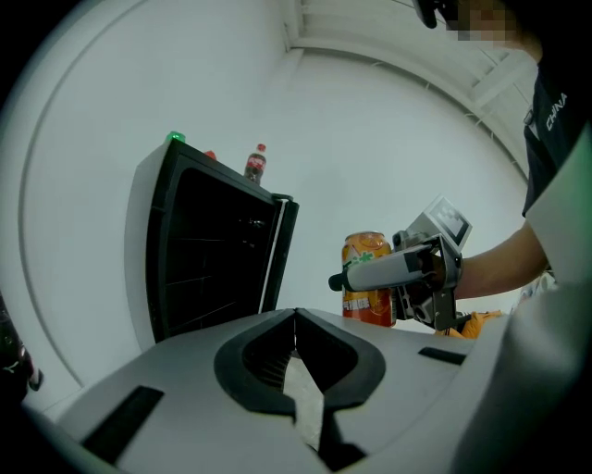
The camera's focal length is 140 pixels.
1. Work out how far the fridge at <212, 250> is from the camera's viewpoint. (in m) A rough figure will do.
~0.57 metres
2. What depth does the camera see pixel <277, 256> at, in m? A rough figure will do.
~0.51 metres
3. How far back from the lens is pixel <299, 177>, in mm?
~762 millimetres
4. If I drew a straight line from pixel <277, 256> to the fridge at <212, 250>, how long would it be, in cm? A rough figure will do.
~31 centimetres
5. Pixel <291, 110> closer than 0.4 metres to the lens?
no
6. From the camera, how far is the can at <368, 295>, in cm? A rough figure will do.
~13 centimetres
